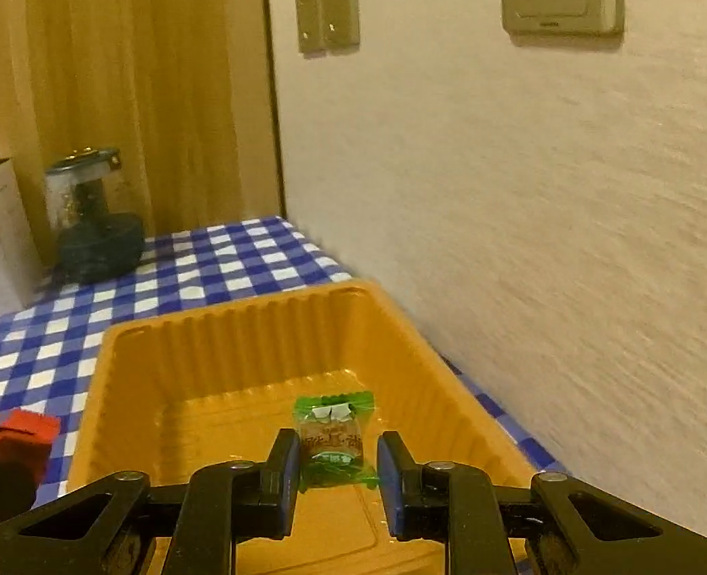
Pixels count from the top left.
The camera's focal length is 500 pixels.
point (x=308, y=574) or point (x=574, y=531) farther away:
point (x=308, y=574)
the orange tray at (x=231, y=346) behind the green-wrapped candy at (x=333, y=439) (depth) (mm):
235
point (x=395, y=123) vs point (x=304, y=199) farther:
point (x=304, y=199)
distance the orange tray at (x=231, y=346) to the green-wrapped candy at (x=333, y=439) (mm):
251
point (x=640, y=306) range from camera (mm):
218
